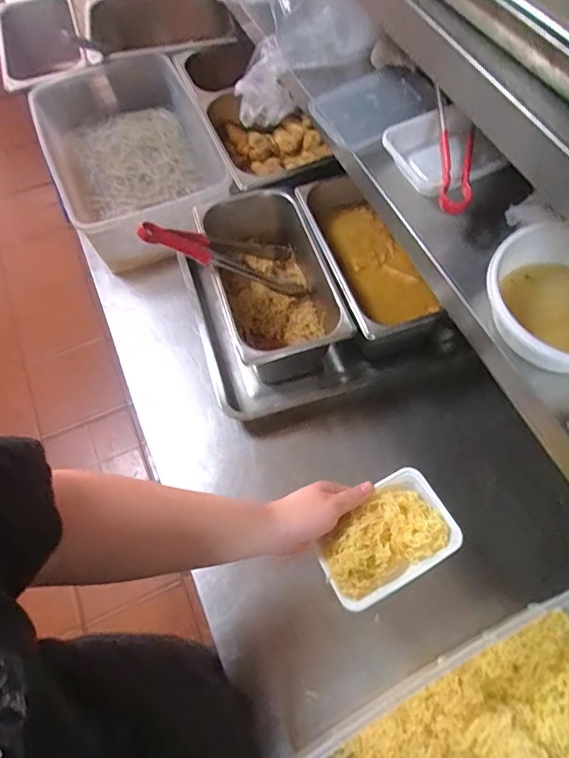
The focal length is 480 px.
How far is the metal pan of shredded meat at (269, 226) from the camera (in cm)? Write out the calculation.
Edge pixels: (236, 194), (308, 373)
Actual size ≈ 32.1 cm
Size in the image = √((308 − 236)² + (373 − 194)²) = 193 px
Distance from the camera = focal length × actual size ÷ size in the image = 480 × 32.1 ÷ 193 = 79.8 cm
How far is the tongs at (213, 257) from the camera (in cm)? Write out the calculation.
Edge pixels: (137, 227), (309, 290)
Actual size ≈ 28.9 cm
Size in the image = √((309 − 137)² + (290 − 227)²) = 183 px
Distance from the camera = focal length × actual size ÷ size in the image = 480 × 28.9 ÷ 183 = 75.8 cm
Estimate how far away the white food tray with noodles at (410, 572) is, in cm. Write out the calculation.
Edge pixels: (326, 579), (442, 502)
Actual size ≈ 17.1 cm
Size in the image = √((442 − 326)² + (579 − 502)²) = 139 px
Distance from the camera = focal length × actual size ÷ size in the image = 480 × 17.1 ÷ 139 = 59.1 cm
